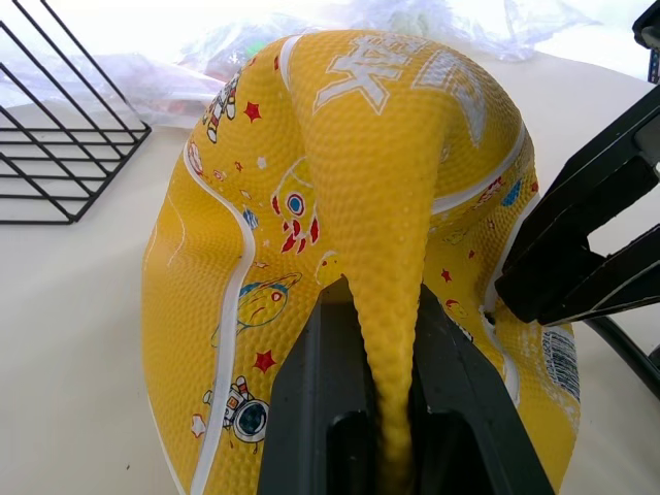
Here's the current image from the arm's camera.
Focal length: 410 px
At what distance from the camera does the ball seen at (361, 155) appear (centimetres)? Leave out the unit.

6.4

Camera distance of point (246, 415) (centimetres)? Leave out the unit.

8.8

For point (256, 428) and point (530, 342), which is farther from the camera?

point (530, 342)

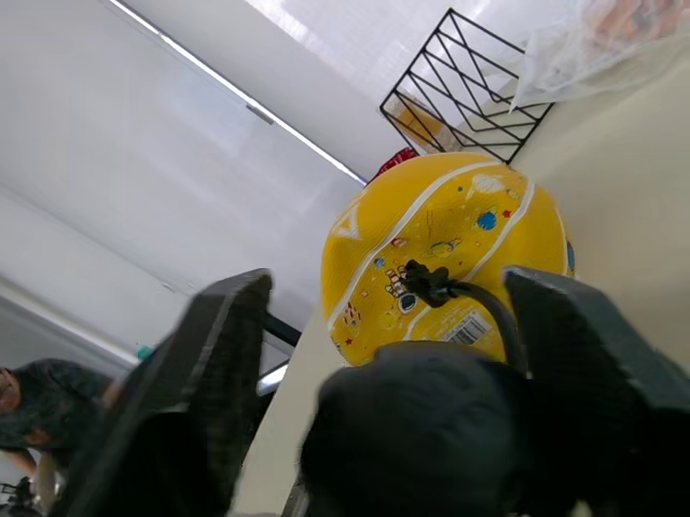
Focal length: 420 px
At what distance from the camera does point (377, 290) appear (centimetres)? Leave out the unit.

27.9

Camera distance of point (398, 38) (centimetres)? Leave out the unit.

74.0

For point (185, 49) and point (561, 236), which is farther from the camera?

point (185, 49)

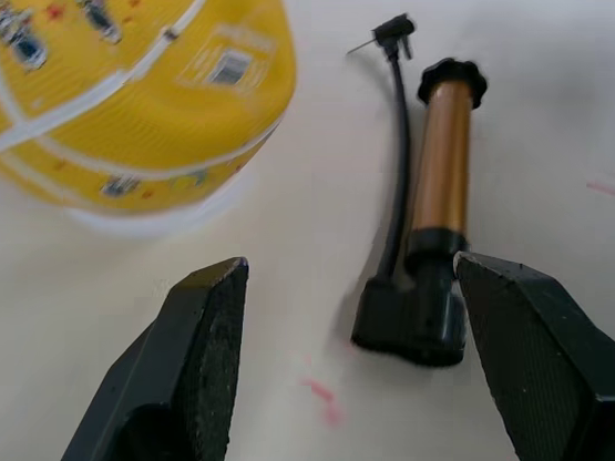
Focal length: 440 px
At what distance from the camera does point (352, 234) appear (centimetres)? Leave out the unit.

22.7

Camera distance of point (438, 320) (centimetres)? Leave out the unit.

17.1

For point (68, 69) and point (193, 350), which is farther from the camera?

point (68, 69)

